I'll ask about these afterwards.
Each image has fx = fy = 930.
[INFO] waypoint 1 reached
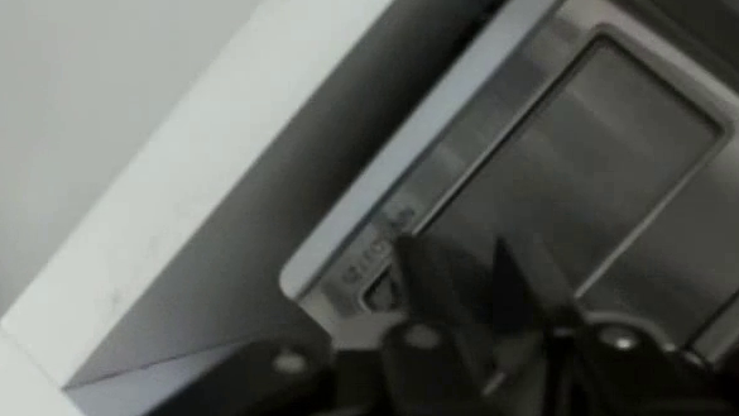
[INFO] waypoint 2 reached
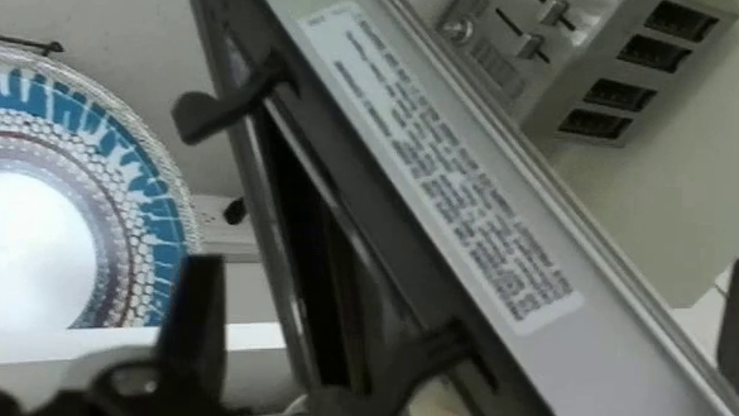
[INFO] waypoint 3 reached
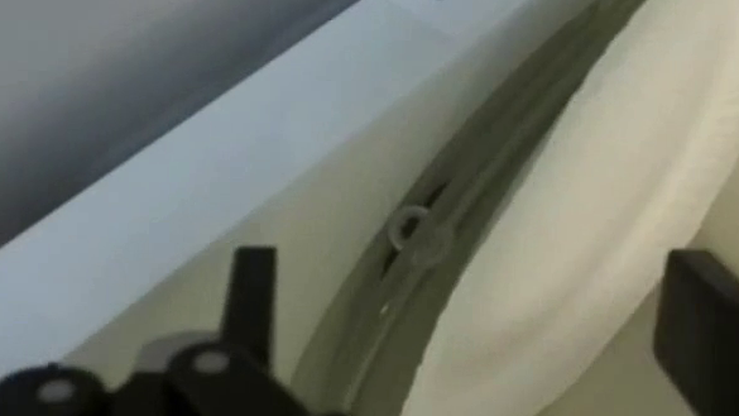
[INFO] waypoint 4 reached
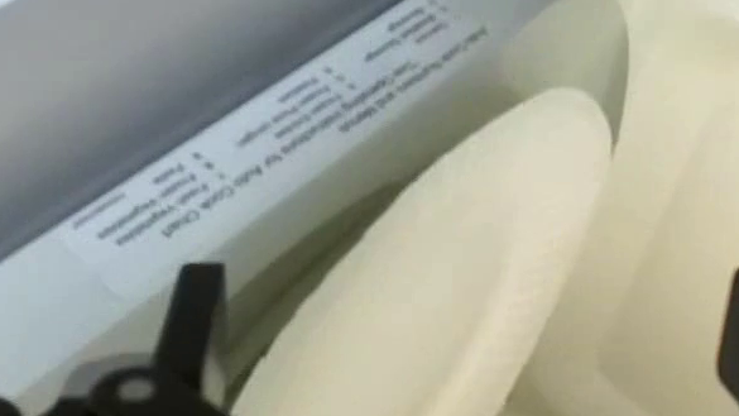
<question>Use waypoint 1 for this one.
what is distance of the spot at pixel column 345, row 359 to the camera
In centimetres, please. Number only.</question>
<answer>13.0</answer>
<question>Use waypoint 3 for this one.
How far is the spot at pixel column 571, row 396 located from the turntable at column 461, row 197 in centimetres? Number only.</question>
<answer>28.2</answer>
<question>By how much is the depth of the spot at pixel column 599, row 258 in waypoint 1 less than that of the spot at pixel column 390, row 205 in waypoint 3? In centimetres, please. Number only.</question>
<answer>6.0</answer>
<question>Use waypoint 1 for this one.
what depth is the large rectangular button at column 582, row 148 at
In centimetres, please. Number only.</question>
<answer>17.5</answer>
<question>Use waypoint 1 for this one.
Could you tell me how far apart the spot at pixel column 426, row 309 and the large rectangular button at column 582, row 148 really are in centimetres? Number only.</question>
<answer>5.4</answer>
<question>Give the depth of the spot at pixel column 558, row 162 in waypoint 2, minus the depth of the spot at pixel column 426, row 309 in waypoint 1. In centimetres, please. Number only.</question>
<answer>124.3</answer>
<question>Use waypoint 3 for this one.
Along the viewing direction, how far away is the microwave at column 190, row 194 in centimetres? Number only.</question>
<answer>18.8</answer>
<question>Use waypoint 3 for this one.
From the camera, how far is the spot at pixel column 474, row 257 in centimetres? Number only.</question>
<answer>24.6</answer>
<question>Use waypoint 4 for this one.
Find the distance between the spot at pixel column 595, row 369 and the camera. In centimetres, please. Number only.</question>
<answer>46.2</answer>
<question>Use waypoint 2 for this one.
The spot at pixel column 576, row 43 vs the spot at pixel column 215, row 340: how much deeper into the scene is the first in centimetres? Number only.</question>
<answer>92.2</answer>
